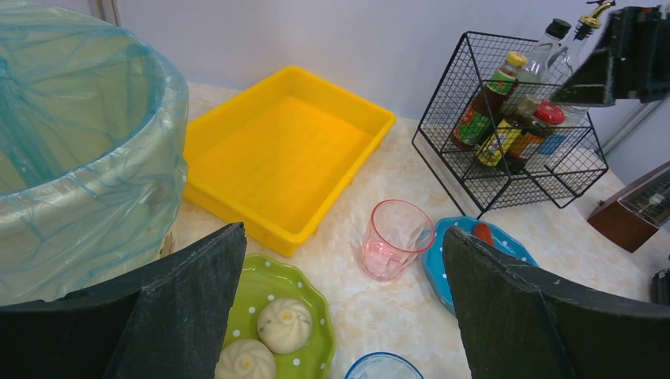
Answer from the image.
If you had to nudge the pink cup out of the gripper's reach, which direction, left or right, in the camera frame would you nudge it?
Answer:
Right
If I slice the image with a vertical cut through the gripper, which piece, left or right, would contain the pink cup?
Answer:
Right
